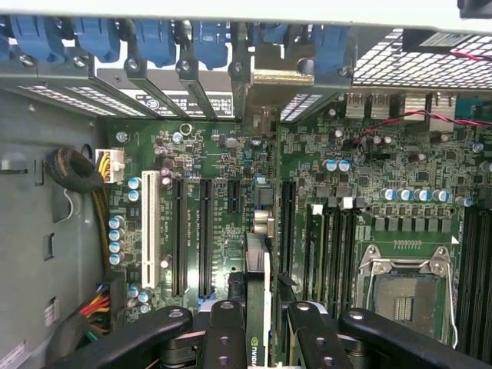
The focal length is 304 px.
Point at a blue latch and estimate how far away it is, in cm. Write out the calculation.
Location: (99, 38)
Edge pixels: (79, 40), (119, 40)
Size in the image = 119 - 79 = 40 px
True size ≈ 1.4 cm
Distance from the camera = focal length · true size / size in the image = 304 · 1.4 / 40 = 10.6 cm
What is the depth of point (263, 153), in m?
0.228
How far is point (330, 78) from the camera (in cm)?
11.8
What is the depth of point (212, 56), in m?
0.109
